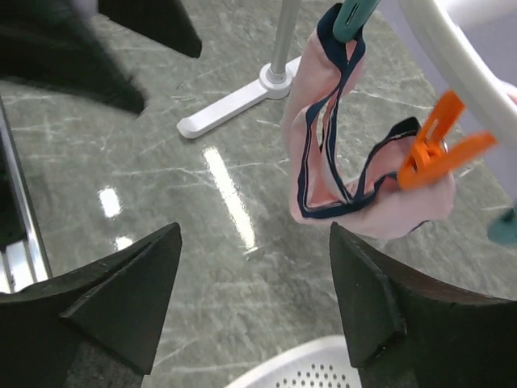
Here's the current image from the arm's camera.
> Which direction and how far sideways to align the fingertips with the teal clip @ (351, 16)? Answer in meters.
Approximately 0.055 m to the right.
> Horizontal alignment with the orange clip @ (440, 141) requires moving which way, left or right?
Confirmed: right.
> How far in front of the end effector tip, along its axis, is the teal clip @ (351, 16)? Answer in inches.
Close to 4.5 in.
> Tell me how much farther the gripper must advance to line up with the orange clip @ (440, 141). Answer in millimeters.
It's 47 mm.
